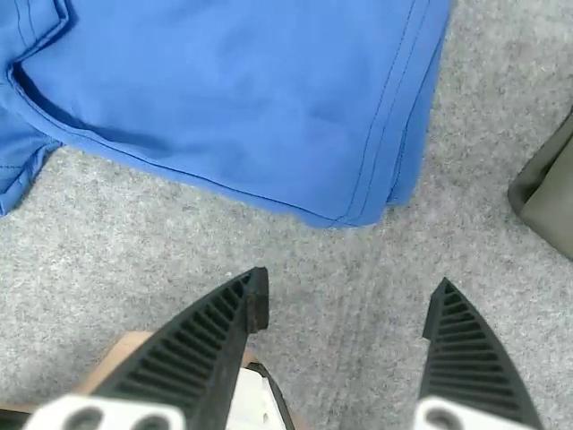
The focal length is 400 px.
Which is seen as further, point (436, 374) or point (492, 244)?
point (492, 244)

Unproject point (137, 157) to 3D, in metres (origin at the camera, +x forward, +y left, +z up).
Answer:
(0.209, 0.081, 0.030)

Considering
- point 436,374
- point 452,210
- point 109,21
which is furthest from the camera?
point 452,210

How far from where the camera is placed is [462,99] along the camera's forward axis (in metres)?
0.221

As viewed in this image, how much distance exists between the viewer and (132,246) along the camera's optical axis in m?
0.221

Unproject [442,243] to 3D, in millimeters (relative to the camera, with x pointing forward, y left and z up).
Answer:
(232, -85, -16)

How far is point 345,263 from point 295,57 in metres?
0.115

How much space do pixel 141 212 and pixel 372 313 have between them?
14.2cm

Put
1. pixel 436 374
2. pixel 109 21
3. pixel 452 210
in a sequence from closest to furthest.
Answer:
pixel 436 374 → pixel 109 21 → pixel 452 210

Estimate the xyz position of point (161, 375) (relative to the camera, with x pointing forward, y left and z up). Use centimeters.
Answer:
(8.5, 2.8, -3.3)

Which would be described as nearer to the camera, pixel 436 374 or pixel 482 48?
pixel 436 374

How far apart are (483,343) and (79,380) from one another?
224 mm

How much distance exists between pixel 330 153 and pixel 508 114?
10.2 centimetres

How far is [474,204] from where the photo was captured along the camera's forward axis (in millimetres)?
230

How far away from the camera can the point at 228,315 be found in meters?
0.111

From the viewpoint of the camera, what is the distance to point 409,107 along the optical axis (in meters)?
0.215

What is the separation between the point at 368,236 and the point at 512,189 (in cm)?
8.5

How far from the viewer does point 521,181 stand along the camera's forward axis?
0.742 ft

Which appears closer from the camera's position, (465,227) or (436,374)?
(436,374)

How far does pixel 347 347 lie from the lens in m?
0.237

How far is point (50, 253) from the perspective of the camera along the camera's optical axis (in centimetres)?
21.8

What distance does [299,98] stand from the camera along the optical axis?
8.44 inches

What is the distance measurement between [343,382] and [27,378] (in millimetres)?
180
